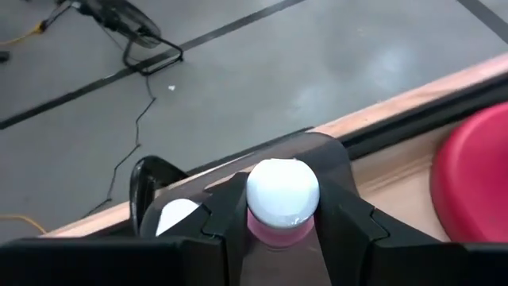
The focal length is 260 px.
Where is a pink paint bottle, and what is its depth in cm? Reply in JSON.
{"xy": [282, 208], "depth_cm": 9.1}
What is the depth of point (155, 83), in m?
1.551
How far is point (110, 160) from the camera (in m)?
1.387
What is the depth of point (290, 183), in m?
0.094
